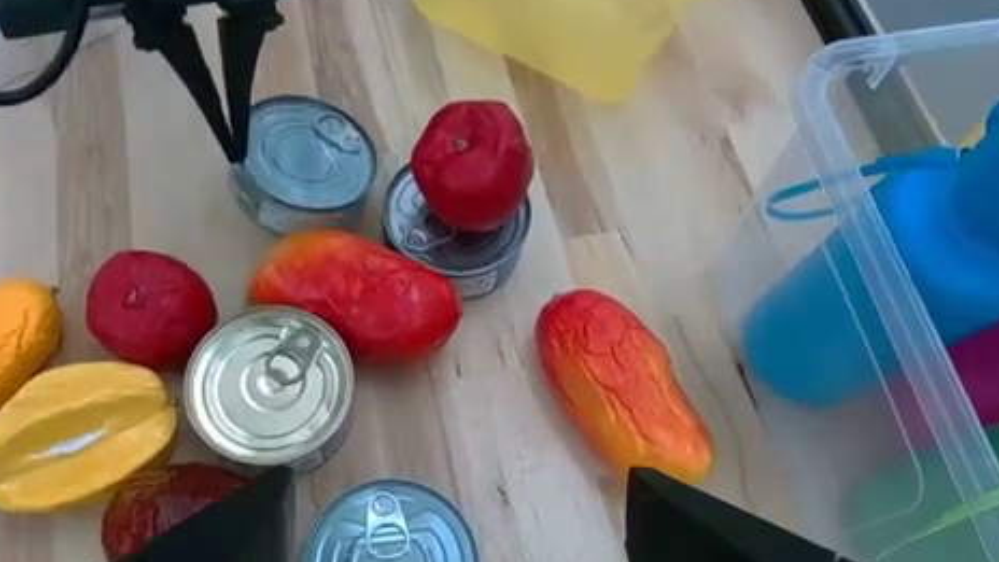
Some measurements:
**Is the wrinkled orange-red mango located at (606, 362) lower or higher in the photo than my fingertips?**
higher

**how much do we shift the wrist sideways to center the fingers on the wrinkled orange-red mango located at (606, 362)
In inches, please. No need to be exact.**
4 in right

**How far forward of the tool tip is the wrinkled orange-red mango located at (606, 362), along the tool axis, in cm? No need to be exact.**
24 cm

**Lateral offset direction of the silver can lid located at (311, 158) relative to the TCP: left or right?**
left

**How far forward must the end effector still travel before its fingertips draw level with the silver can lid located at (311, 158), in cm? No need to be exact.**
34 cm

